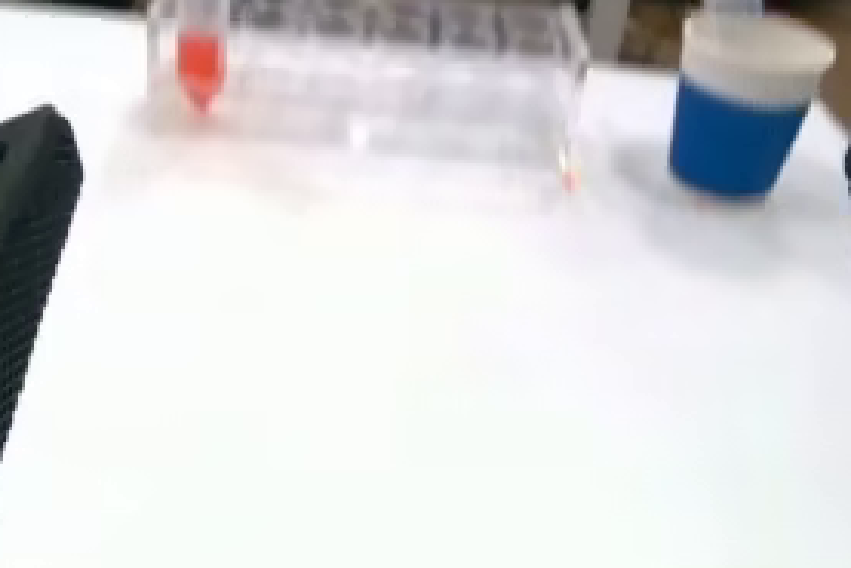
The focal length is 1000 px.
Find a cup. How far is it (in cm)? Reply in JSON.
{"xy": [754, 56], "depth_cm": 55.0}
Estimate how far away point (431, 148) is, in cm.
57.5
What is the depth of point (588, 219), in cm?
52.9
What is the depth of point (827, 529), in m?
0.356
